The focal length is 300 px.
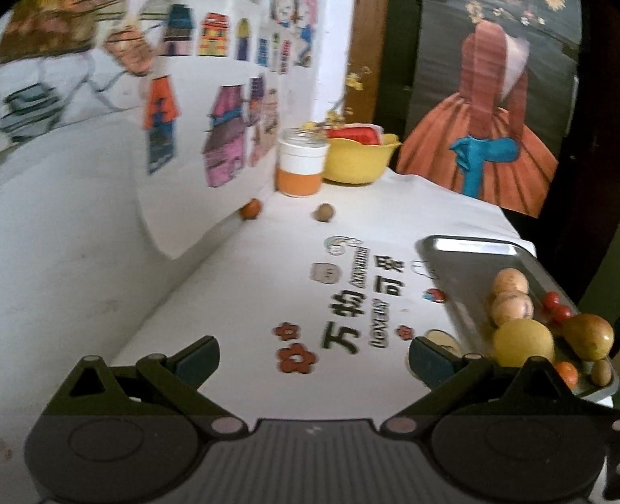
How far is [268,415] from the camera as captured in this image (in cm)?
17.6

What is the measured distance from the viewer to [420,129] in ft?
2.743

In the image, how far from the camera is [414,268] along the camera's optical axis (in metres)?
0.352

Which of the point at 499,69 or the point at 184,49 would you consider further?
the point at 499,69

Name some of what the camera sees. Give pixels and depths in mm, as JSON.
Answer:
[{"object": "white wall", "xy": [227, 140], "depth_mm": 299}, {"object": "bench", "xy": [239, 294], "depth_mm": 279}]

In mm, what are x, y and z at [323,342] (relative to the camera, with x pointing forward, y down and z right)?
(240, 75, 11)

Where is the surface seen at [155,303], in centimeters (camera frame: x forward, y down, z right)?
(24.3, 4.5, -14.2)

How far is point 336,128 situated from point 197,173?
34.9 centimetres

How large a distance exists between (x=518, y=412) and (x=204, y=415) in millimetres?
78

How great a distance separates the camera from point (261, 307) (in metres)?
0.268

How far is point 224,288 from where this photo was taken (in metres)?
0.283

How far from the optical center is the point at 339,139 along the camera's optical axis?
19.30 inches

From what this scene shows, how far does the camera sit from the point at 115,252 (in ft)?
0.615

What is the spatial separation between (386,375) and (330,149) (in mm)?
414

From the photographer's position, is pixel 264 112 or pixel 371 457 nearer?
pixel 371 457

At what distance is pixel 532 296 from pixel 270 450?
1.321ft

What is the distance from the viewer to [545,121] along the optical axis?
0.695 m

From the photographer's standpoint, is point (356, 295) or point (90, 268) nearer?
point (90, 268)
